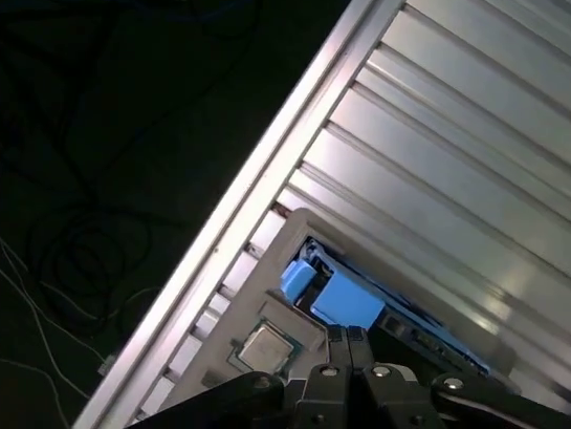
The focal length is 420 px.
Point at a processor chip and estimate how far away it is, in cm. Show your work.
Pixel: (267, 350)
Opposite edges: (248, 337), (284, 364)
Size in pixels = sqrt((284 - 248)^2 + (364 - 337)^2) = 45 px
Actual size ≈ 3.5 cm
Depth = focal length * actual size / size in pixels = 420 * 3.5 / 45 = 32.7 cm
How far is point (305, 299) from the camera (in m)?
0.182
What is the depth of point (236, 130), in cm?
117.3
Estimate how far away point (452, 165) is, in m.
0.344
